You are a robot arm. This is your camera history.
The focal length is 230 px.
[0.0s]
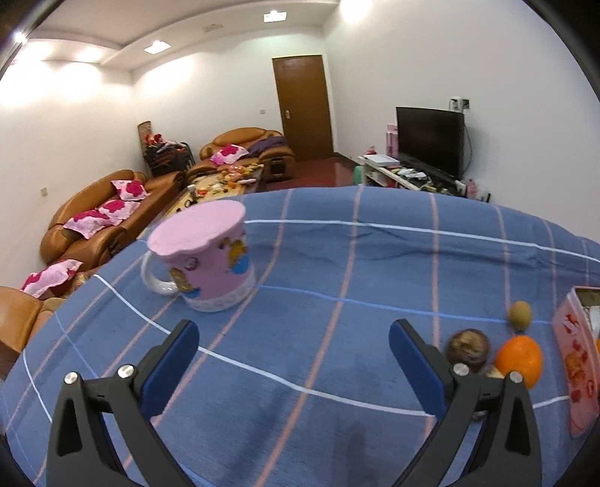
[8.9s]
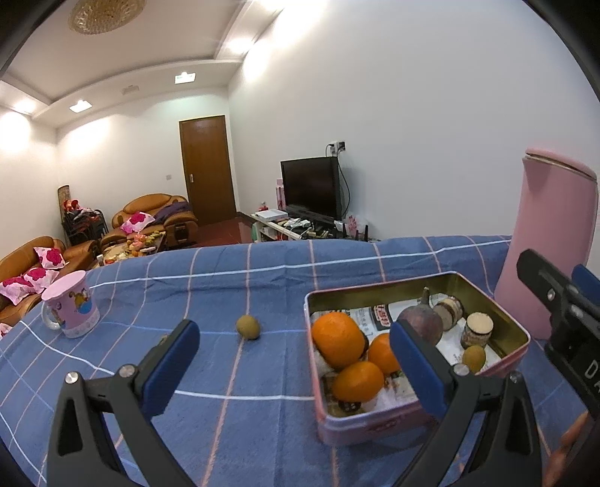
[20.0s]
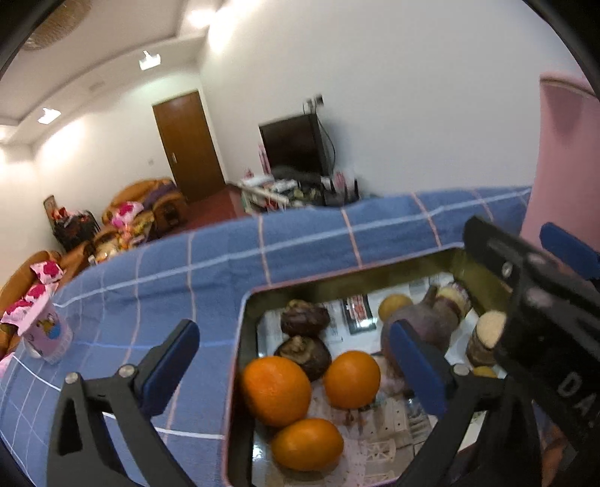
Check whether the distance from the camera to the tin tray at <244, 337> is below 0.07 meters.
no
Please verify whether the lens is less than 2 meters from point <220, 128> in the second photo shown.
no
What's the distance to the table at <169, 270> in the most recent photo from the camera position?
0.25 meters
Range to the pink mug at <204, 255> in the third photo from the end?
0.18 meters
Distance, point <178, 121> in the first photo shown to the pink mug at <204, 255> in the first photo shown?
4.38 meters
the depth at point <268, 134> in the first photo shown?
3.35 meters
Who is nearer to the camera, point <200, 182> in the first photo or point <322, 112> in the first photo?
point <200, 182> in the first photo
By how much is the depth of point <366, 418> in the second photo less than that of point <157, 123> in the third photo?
2.92 meters
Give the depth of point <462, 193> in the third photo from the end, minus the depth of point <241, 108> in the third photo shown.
-1.24 meters
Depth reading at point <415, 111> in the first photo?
1.29 meters
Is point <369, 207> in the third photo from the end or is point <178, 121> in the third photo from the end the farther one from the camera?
point <178, 121> in the third photo from the end
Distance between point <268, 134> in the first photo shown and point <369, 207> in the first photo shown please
3.69 meters
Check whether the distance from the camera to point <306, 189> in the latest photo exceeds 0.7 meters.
yes
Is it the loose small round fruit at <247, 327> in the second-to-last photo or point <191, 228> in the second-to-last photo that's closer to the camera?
the loose small round fruit at <247, 327> in the second-to-last photo
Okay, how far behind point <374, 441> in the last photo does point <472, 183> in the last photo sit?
0.62 meters
